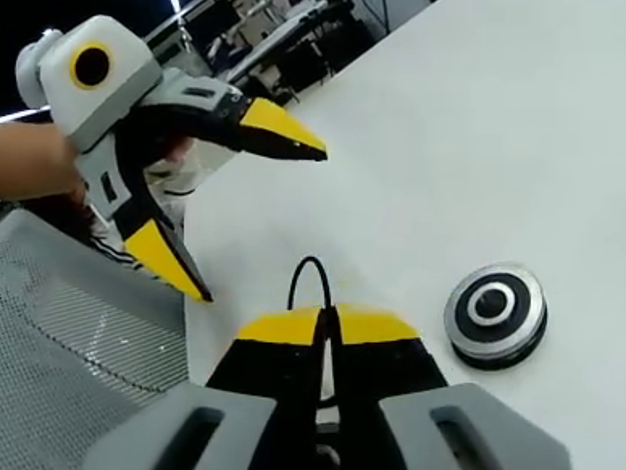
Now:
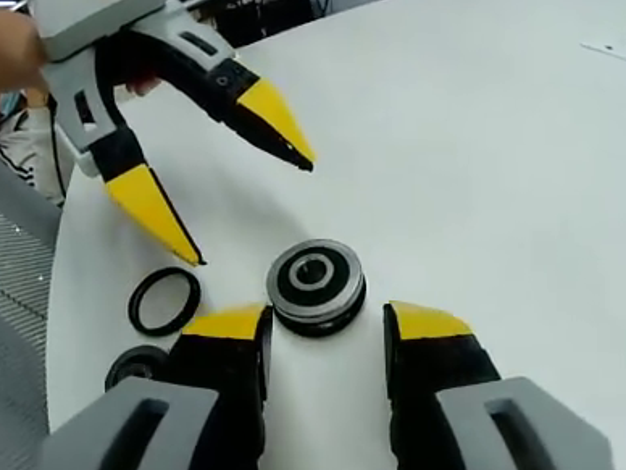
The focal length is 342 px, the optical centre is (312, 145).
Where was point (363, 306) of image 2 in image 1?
[540, 323]
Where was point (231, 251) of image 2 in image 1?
[385, 301]
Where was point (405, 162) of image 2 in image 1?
[534, 160]
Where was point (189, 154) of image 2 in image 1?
[305, 208]
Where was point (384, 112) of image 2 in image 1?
[493, 114]
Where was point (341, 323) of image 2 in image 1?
[524, 349]
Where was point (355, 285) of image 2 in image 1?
[533, 306]
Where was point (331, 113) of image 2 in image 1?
[440, 130]
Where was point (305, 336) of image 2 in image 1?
[488, 372]
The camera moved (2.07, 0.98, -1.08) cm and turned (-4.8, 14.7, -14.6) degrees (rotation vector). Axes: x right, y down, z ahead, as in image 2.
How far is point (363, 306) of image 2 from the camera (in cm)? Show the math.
In image 1: (540, 323)
Lens distortion: too large to triangulate
Depth by eye ≈ 13.6 cm
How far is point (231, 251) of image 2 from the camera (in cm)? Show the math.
In image 1: (385, 301)
Lens distortion: too large to triangulate
Depth by eye ≈ 18.2 cm
